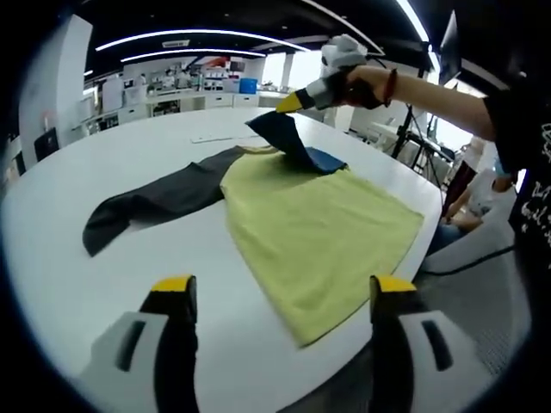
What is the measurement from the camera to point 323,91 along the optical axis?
25.0 cm

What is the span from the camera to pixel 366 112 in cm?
393.6

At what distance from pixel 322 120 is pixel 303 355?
2.904 metres

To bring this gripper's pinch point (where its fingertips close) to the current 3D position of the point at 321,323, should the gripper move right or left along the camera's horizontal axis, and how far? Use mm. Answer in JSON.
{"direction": "right", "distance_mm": 42}

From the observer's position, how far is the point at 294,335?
139mm

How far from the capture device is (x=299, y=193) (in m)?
0.329

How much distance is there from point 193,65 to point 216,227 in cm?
615.0

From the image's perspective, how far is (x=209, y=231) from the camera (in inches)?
9.14

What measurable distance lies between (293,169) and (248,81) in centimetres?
248.8

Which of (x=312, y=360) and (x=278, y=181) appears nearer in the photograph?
(x=312, y=360)

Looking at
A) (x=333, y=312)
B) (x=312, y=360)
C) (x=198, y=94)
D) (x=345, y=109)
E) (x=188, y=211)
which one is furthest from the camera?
(x=345, y=109)

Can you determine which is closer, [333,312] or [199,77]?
[333,312]

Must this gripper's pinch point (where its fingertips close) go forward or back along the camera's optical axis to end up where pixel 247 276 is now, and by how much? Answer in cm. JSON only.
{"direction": "forward", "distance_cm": 6.4}

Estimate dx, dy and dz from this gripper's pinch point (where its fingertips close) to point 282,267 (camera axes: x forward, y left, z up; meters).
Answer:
(0.077, -0.004, -0.021)

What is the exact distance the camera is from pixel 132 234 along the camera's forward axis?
0.195 m

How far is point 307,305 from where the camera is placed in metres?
0.165

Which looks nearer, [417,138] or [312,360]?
[312,360]

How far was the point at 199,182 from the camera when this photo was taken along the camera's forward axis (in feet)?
1.009

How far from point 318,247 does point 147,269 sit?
22.1 centimetres

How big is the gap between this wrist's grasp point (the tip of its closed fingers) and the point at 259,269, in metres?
0.079

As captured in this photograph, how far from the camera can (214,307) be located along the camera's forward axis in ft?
0.493

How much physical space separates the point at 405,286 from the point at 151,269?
0.245 m

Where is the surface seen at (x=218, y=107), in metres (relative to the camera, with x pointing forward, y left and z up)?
(2.042, 0.834, 1.279)

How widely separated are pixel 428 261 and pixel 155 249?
42.0 cm

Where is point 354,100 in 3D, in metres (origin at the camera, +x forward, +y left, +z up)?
(0.261, -0.125, 0.181)

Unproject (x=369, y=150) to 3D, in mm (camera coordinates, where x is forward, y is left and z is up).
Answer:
(694, -376, 234)

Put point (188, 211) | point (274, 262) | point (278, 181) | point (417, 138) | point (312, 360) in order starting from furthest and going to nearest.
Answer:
point (417, 138) > point (278, 181) > point (188, 211) > point (274, 262) > point (312, 360)
